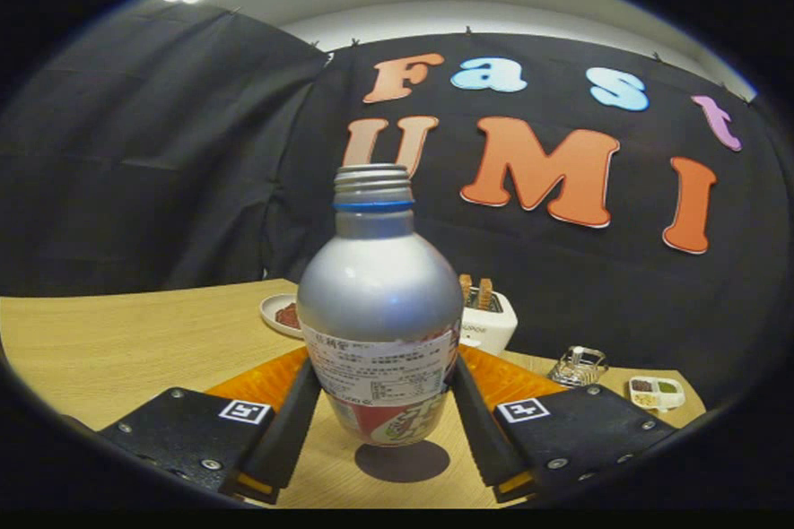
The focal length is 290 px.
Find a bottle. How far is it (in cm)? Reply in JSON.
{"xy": [379, 287], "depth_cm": 9.4}
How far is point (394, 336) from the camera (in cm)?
9.2
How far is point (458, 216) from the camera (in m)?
0.728
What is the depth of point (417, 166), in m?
0.782
